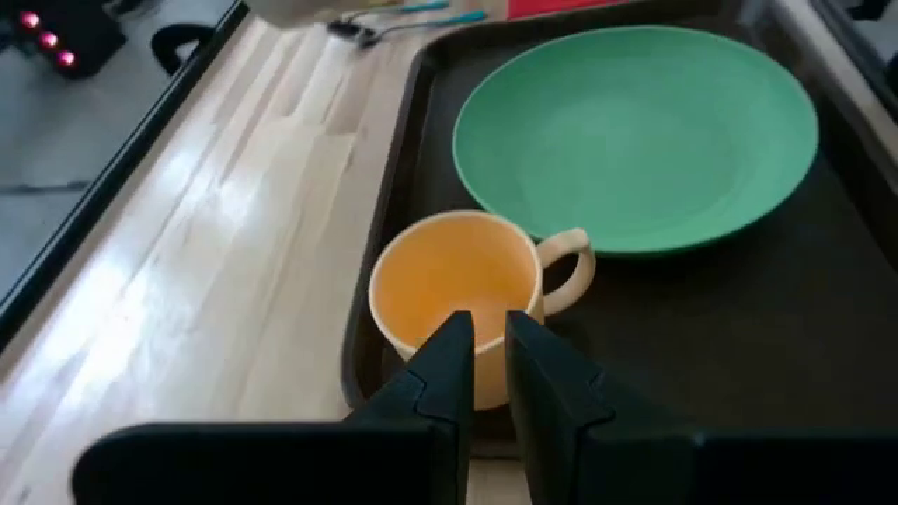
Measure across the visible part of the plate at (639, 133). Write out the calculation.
Physical size ≈ 25.6 cm
Edges: (452, 139), (818, 139)
Size in pixels = 818 - 452 = 366 px
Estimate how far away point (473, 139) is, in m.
0.384
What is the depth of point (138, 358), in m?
0.358
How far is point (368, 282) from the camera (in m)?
0.329
